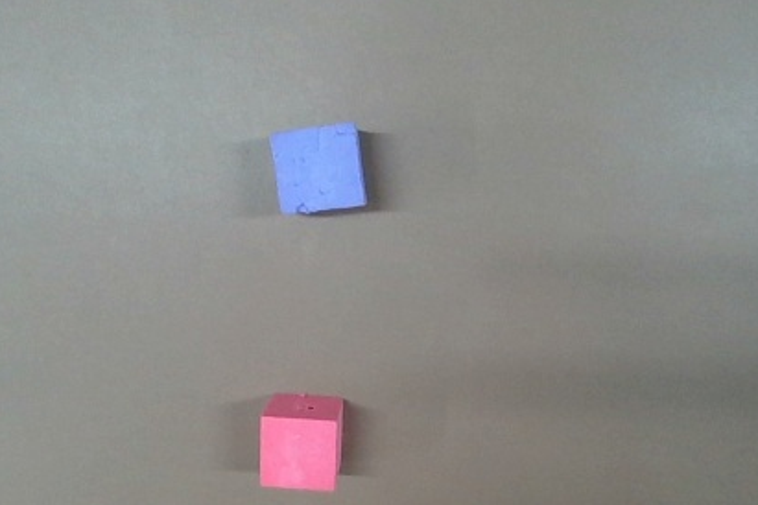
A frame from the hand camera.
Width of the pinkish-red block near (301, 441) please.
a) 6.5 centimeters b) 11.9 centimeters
a

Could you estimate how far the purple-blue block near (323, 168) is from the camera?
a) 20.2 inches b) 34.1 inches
a

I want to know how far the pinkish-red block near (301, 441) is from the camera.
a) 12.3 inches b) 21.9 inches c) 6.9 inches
b

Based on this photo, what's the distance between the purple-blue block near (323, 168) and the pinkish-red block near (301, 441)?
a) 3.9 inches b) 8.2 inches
b

